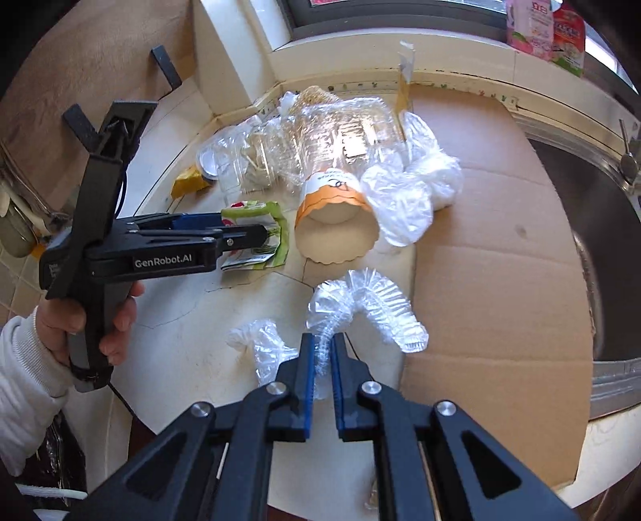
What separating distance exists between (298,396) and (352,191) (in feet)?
0.411

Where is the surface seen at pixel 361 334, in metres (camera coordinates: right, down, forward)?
(0.027, 0.040, 0.158)

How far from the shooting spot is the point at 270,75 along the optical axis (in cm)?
33.7

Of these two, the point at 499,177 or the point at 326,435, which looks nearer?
the point at 326,435

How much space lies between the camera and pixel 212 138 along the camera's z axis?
255 mm

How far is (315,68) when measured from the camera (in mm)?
323

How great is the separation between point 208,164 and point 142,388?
0.856 feet

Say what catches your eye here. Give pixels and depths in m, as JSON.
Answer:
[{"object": "white plastic bag", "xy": [401, 200], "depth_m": 0.138}, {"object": "cardboard sheet", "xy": [501, 241], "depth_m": 0.151}]

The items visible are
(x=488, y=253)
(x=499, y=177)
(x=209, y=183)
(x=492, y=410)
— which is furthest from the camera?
(x=209, y=183)

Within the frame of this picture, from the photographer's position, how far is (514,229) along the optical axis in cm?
15.2

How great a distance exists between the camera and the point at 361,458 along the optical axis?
0.389 feet

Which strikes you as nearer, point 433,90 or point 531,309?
point 531,309

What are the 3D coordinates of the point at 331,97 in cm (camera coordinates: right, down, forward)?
(1.0, -18.0, 20.4)

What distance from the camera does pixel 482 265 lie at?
0.485 feet

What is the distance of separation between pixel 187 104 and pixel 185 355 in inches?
14.91

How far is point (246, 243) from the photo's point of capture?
18.4cm

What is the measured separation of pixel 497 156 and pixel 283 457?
0.334 meters

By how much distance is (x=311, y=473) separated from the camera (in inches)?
4.71
